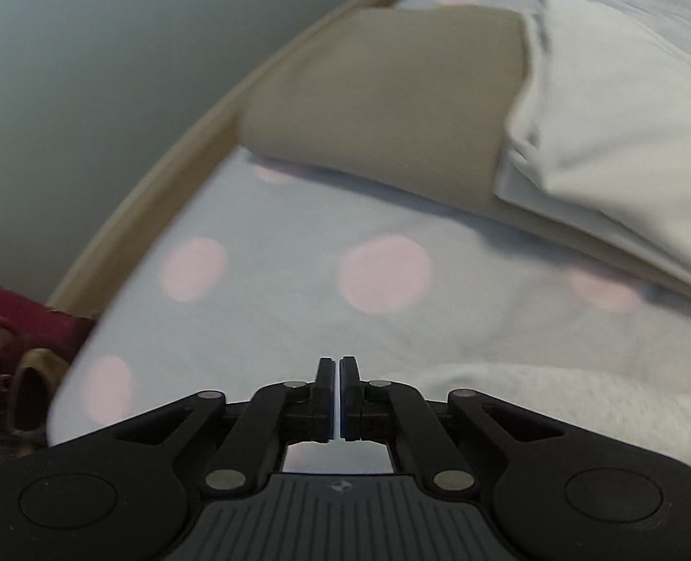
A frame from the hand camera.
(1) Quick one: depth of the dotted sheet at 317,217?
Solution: Around 34.4cm
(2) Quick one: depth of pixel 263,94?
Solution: Around 34.8cm
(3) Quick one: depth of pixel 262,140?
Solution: Around 35.3cm
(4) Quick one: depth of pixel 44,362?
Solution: Around 73.6cm
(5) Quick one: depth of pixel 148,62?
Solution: Around 90.7cm
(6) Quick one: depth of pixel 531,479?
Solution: Around 5.8cm
